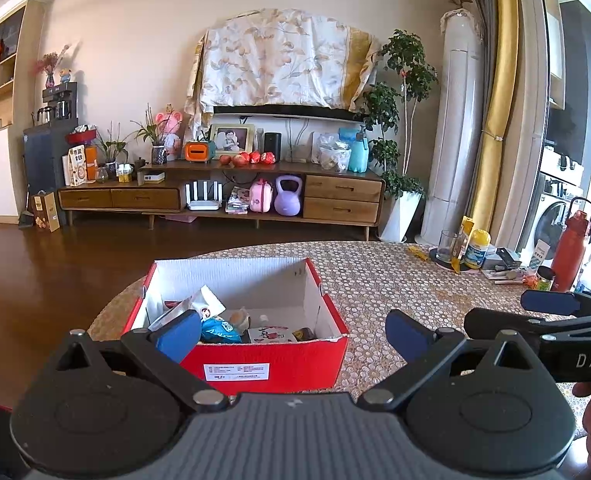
- What's the z-distance of point (422,245) from the camera? Give it in m. Just the number.
= 0.86
- What's the z-distance of point (415,298) from the camera? Give it in m. Just the number.
= 0.60
- What's the z-distance of point (331,106) from the camera? Give it in m. Just the number.
= 1.82
- What's the z-distance of point (125,270) from the camera? Give it in m. Just the number.
= 1.50
- What's the z-distance of point (464,154) from the camera? Give it in m. Just the number.
= 1.63
- What's the z-distance of point (401,162) from the camera? Give it in m. Just the number.
= 1.93
- How far from the camera would you say point (116,276) is? Give it in m. Just the number.
= 1.43
